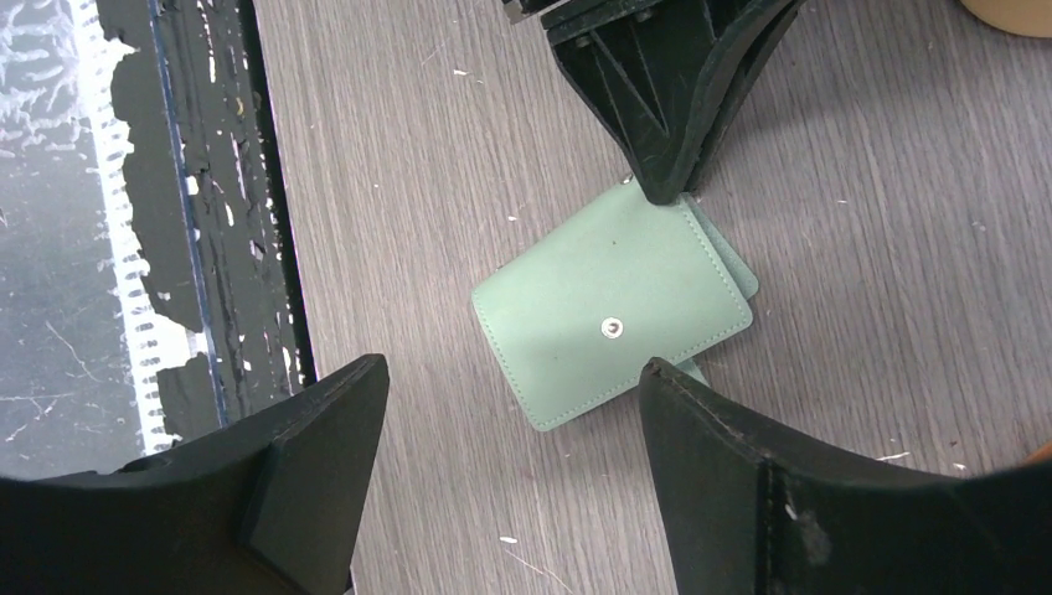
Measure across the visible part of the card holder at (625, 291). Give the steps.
Actual span ≈ 11.2 cm
Edge pixels: (510, 382), (717, 231)
Span in pixels = √((717 − 510)² + (382 − 231)²) = 256 px
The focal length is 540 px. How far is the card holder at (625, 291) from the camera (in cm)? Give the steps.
Depth = focal length × actual span ÷ span in pixels = 540 × 11.2 ÷ 256 = 23.6 cm
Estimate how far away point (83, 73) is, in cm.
34.0
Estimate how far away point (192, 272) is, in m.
0.316
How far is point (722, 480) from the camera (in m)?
0.089
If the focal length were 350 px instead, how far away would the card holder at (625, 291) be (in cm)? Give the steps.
Depth = focal length × actual span ÷ span in pixels = 350 × 11.2 ÷ 256 = 15.3 cm
